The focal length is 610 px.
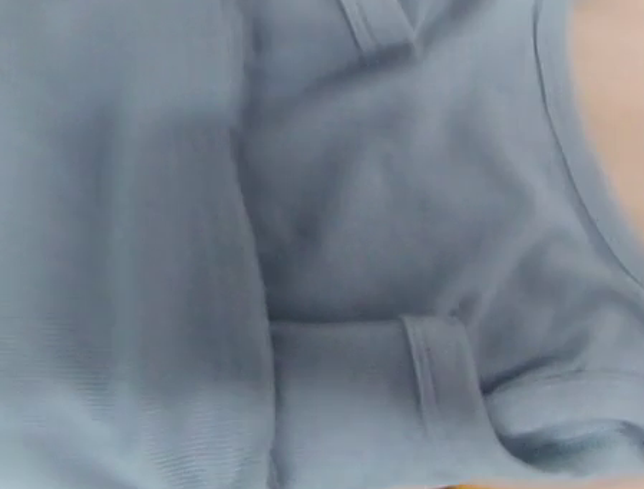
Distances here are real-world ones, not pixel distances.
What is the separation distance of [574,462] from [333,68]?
183mm

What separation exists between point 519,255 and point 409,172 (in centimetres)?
5.4

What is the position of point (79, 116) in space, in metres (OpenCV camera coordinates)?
(-0.081, -0.043, 0.190)

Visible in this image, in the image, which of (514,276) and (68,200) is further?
(514,276)

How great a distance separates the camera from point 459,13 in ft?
0.740

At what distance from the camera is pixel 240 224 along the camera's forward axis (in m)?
0.198

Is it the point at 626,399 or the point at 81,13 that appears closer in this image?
the point at 81,13

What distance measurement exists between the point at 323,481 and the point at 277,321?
0.058m

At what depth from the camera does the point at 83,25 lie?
19.3cm

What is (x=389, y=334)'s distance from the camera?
0.676ft

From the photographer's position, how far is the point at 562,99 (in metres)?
0.232

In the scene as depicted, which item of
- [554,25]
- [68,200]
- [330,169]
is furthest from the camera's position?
[554,25]

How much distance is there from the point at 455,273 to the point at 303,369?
6.4cm

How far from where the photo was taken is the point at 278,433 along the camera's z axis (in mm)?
194

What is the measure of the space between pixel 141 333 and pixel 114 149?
0.062 meters

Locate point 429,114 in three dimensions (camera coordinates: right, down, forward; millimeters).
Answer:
(41, -47, 218)

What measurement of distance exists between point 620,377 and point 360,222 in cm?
13.4

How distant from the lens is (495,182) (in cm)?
22.1

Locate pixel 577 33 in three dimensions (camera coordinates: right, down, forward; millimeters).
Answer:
(118, -91, 239)

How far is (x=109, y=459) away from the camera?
18.2cm

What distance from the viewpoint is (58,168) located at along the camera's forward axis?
187 millimetres

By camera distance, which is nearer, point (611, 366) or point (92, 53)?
point (92, 53)

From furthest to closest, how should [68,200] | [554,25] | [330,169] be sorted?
[554,25] > [330,169] > [68,200]
